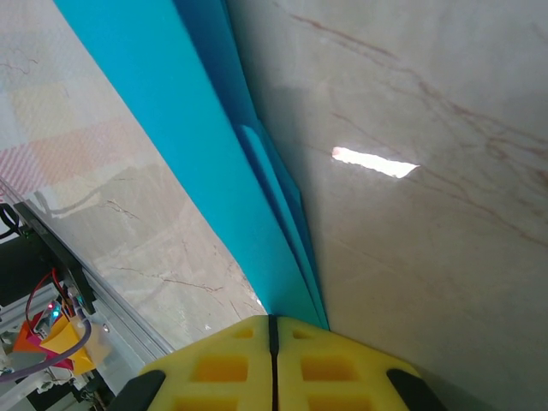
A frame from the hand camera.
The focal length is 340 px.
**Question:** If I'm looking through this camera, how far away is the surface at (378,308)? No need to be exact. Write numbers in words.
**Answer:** seven centimetres

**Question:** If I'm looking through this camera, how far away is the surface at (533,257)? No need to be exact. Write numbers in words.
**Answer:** four centimetres

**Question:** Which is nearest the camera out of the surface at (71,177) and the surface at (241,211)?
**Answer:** the surface at (241,211)

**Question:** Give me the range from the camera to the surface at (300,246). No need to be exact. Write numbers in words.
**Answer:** seven centimetres

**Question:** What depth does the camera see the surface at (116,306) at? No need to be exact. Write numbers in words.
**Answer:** twenty-seven centimetres

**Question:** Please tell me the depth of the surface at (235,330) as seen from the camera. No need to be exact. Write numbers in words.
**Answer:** eight centimetres

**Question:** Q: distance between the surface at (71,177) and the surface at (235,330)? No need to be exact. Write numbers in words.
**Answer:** sixteen centimetres

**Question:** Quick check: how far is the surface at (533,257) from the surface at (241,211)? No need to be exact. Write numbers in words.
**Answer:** five centimetres

